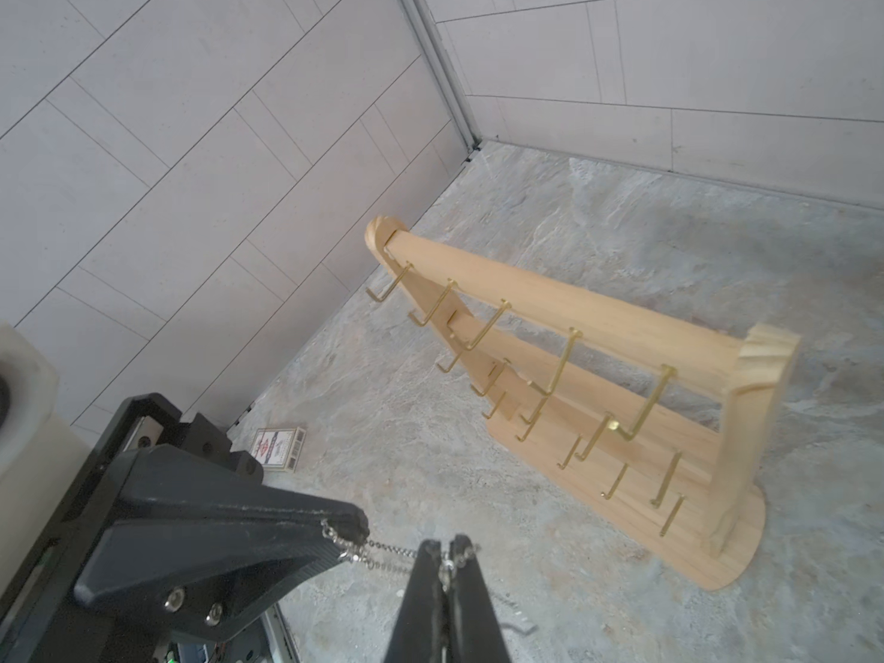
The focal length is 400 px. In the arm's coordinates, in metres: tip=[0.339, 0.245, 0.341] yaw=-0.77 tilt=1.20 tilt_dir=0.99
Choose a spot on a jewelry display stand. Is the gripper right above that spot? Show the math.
Jewelry display stand: pixel (569, 310)
Where the gripper would land: (624, 645)
Error right in the image ≈ 0.037 m (measured in the arm's xy plane; from this camera angle, the point appears left of the landing spot)
Error up in the image ≈ 0.096 m
Image right, in the arm's axes = (cos(yaw), sin(yaw)) = (cos(-0.77), sin(-0.77)) = (0.718, -0.696)
Image up, in the arm's axes = (-sin(yaw), cos(yaw)) = (0.696, 0.718)
Move = error right · image right + error up · image up = 0.037 · (0.718, -0.696) + 0.096 · (0.696, 0.718) = (0.093, 0.043) m
New position = tip + move = (0.339, 0.245) + (0.093, 0.043) = (0.432, 0.288) m
Distance to move = √(0.093² + 0.043²) = 0.102 m
Lined up (within 0.02 m)? 0.102 ≥ 0.02, so no
